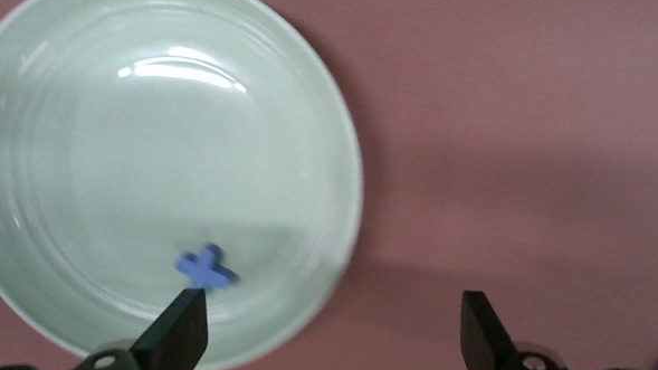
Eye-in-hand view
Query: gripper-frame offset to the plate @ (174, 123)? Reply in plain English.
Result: You'd move 8.6 centimeters to the left, 7.1 centimeters up and 6.4 centimeters forward.
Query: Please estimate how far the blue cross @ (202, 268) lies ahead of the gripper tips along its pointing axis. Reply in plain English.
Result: 6.1 centimeters more.
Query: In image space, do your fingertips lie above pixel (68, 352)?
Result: Yes.
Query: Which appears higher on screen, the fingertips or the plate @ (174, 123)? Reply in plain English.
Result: In the picture, the plate @ (174, 123) appears higher than the fingertips.
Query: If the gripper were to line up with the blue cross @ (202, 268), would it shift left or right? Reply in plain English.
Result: Going by the photo, left.
